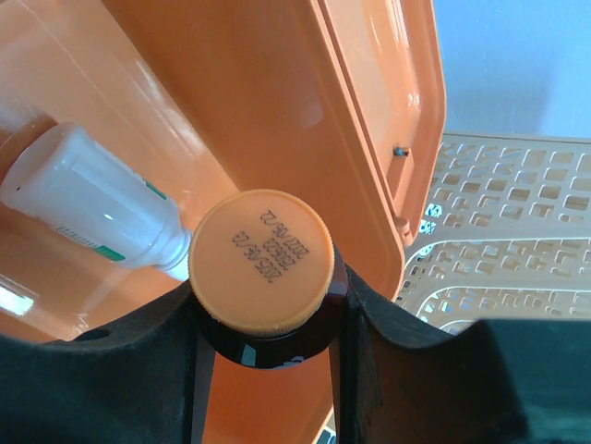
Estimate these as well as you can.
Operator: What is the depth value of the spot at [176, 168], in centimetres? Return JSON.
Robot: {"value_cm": 23.1}
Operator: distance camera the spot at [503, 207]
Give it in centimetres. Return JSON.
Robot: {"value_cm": 31.5}
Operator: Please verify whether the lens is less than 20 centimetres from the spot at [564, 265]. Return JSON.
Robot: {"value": false}
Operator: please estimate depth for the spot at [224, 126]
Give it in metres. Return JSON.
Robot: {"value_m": 0.231}
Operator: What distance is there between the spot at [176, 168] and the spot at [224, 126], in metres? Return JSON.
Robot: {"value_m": 0.041}
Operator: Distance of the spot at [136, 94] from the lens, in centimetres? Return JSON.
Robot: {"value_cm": 20.2}
